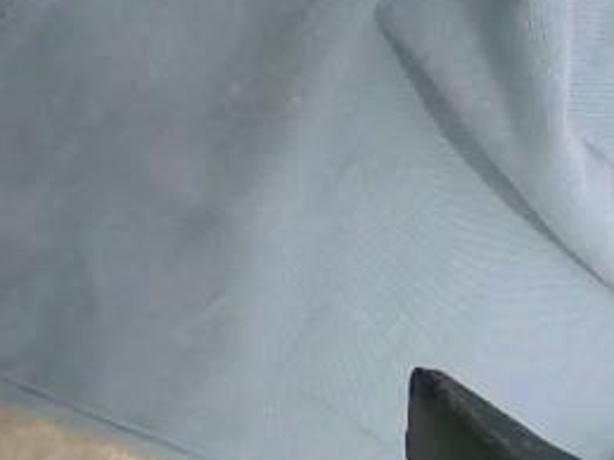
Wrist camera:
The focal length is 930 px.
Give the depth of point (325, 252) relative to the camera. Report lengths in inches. It's roughly 10.0 in from the lens.
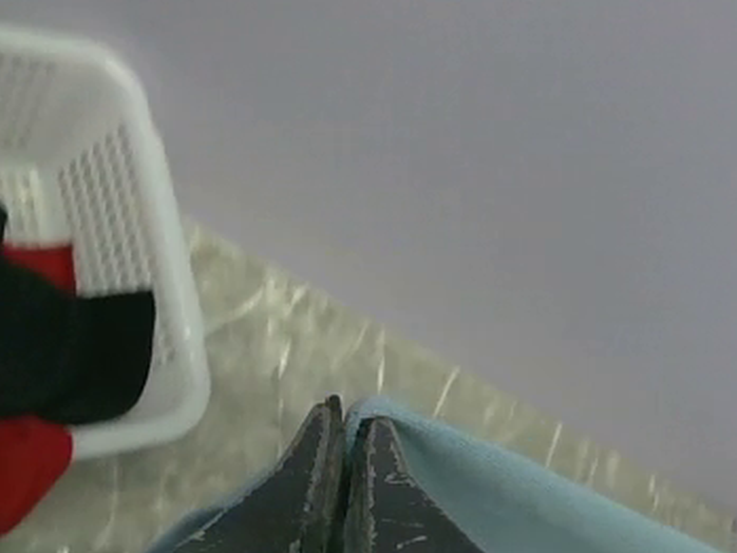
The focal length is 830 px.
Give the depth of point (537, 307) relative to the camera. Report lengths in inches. It's roughly 27.8 in from the lens.
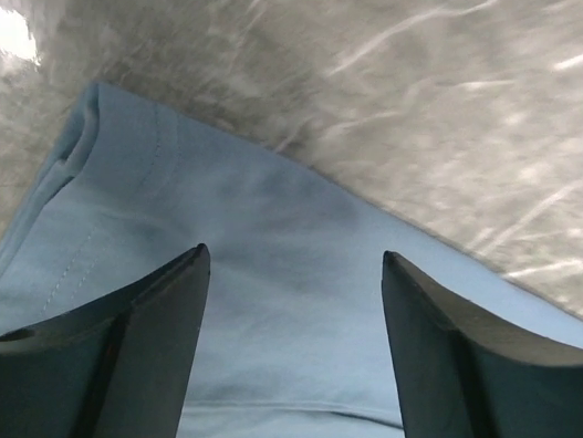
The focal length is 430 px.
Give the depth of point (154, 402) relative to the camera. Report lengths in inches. It's roughly 4.1 in from the lens.
